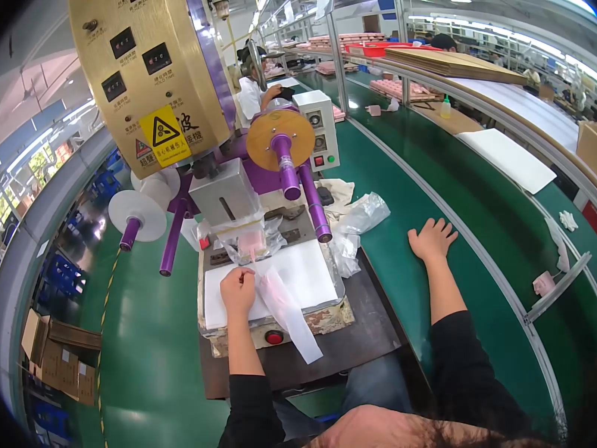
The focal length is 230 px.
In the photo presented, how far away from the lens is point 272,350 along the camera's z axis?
52.6 cm

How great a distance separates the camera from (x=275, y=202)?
743mm

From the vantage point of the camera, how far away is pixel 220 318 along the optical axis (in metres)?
0.525

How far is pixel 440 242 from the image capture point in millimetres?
522

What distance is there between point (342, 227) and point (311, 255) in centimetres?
13.4

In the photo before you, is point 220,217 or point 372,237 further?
point 372,237

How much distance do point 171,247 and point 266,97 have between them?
4.866ft

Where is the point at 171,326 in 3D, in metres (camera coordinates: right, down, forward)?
(-1.258, 0.999, 1.842)

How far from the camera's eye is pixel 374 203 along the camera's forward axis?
0.616 meters

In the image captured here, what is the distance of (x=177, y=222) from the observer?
0.527 m

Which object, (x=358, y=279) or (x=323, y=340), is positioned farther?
(x=358, y=279)

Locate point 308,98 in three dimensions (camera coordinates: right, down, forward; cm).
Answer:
(2.2, -30.7, 50.4)

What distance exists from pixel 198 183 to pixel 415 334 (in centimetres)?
58.1

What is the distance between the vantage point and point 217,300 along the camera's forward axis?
0.557m

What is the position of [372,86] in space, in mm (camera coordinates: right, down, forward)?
(593, -1120, 1556)

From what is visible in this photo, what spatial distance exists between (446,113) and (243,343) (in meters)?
1.452

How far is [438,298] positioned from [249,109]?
61.92 inches

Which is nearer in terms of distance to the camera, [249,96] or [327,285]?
[327,285]

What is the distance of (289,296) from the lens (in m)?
0.514

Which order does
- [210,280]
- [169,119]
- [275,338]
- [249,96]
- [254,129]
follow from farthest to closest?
[249,96], [210,280], [275,338], [254,129], [169,119]

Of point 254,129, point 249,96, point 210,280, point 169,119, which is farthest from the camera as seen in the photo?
point 249,96

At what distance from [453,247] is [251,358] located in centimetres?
58.6

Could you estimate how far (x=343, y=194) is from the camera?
2.440 feet
